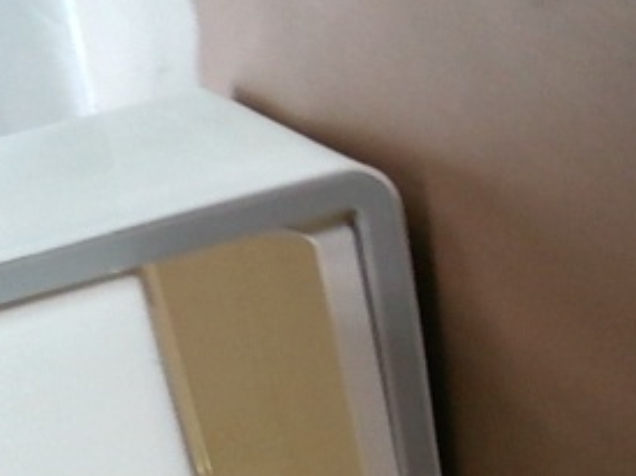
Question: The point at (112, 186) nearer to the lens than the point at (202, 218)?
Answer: No.

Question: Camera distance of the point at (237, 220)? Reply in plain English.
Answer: Relative to the camera, the point at (237, 220) sits at a depth of 26.2 cm.

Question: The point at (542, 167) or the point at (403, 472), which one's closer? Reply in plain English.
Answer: Between the point at (403, 472) and the point at (542, 167), the lens is nearest to the point at (542, 167).

